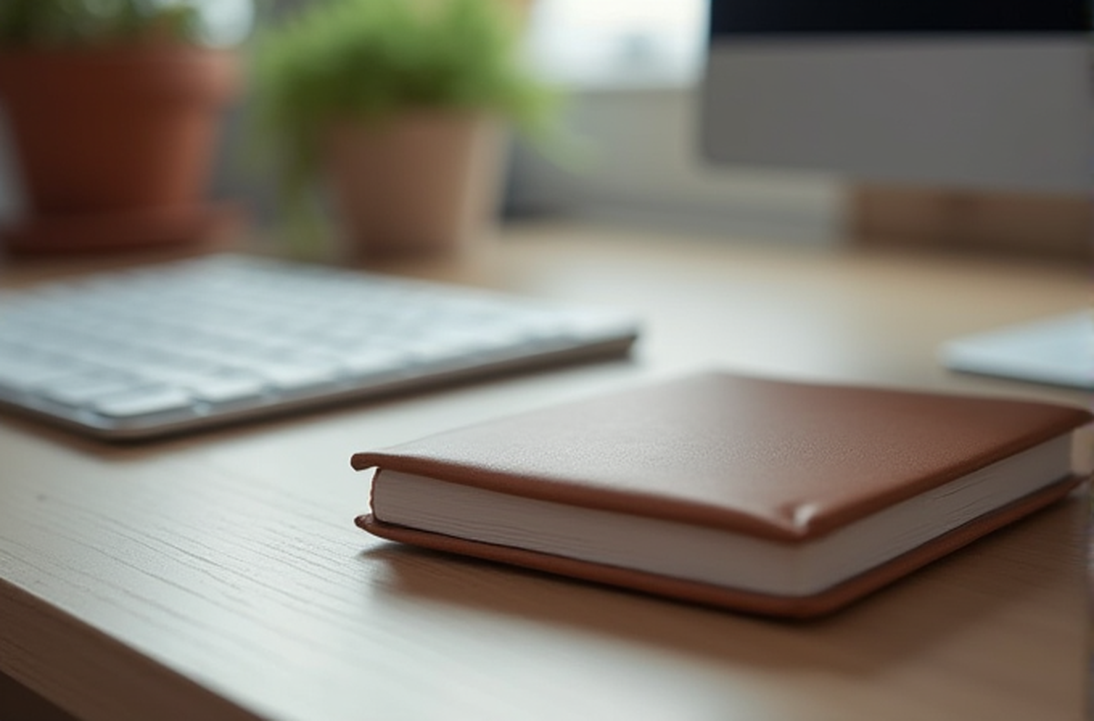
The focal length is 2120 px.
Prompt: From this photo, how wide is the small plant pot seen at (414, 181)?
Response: 0.092 meters

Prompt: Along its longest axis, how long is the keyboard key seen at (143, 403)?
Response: 0.031 meters

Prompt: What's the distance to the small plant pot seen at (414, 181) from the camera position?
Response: 1.137 meters

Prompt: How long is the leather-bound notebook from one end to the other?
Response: 0.179 meters

